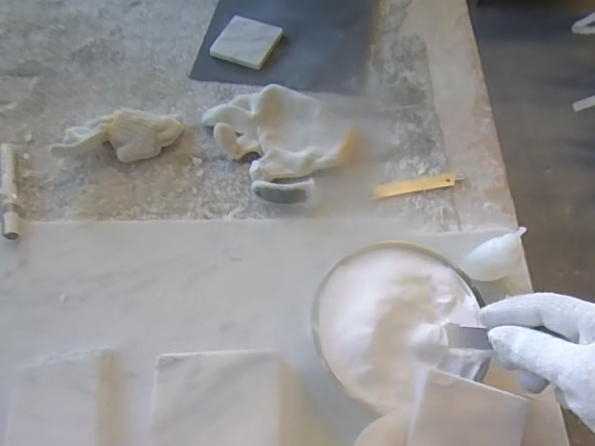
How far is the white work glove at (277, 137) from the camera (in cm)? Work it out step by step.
Opposite edges: (203, 124), (350, 124)
Real span ≈ 17.2 cm
Apparent span = 350 − 203 = 147 px
Focal length ≈ 440 px
Depth = focal length × real span ÷ apparent span = 440 × 17.2 ÷ 147 = 51.5 cm
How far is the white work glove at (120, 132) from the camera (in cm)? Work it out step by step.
Opposite edges: (50, 150), (182, 123)
Real span ≈ 15.8 cm
Apparent span = √((182 − 50)² + (150 − 123)²) = 135 px
Depth = focal length × real span ÷ apparent span = 440 × 15.8 ÷ 135 = 51.5 cm
